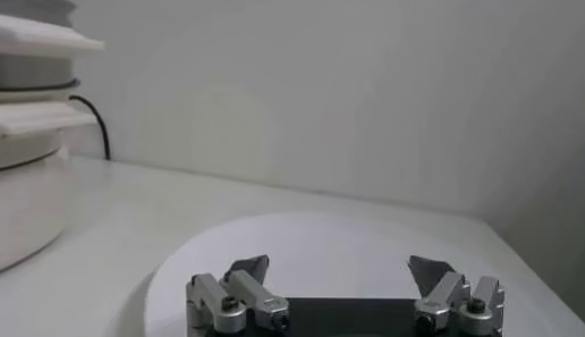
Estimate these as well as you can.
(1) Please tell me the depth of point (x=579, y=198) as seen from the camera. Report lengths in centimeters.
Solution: 56.9 centimeters
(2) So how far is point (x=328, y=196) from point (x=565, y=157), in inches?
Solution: 15.1 inches
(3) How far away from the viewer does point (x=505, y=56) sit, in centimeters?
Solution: 52.5 centimeters
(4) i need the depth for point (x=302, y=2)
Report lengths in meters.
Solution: 0.539 meters
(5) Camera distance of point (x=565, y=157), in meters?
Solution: 0.555 meters
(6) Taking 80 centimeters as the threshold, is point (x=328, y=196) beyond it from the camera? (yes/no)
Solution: no
